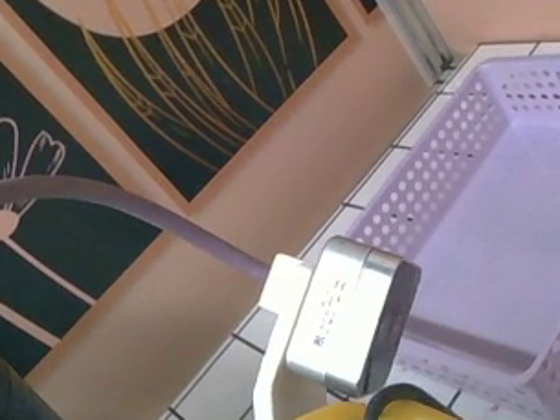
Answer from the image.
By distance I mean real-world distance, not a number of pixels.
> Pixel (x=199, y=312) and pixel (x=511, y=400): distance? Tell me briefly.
I get 44.6 centimeters.
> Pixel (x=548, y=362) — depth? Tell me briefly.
I'd say 45.4 centimeters.
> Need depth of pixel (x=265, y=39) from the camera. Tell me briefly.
87.8 centimeters.
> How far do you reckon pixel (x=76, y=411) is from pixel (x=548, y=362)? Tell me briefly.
Estimated: 54.0 centimeters.
